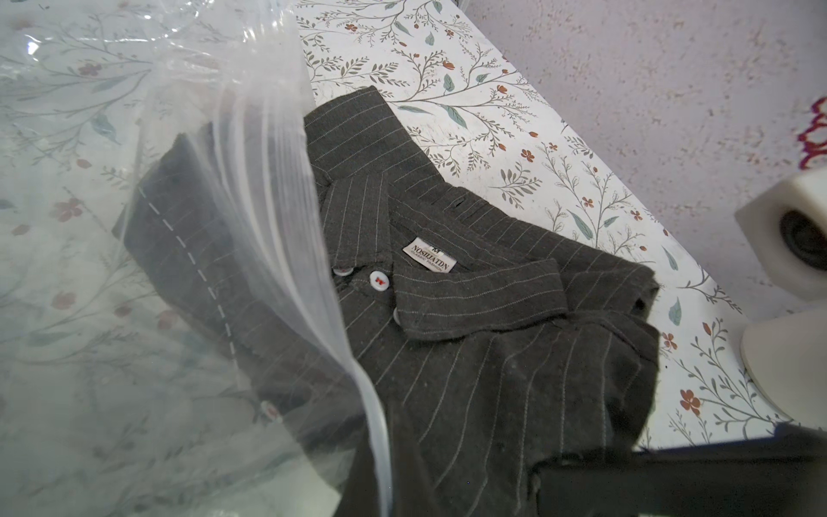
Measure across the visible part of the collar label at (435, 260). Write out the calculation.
Real size ≈ 3.5 cm
Edges: (409, 244), (450, 269)
Size in the image = √((450 - 409)² + (269 - 244)²) = 48 px
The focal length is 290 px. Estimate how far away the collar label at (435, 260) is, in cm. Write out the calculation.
Distance = focal length · real size / size in the image = 290 · 3.5 / 48 = 21.1 cm
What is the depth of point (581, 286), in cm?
22.1
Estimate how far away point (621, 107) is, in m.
0.38
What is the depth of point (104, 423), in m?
0.15
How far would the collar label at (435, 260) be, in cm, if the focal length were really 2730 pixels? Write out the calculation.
Distance = focal length · real size / size in the image = 2730 · 3.5 / 48 = 199.1 cm
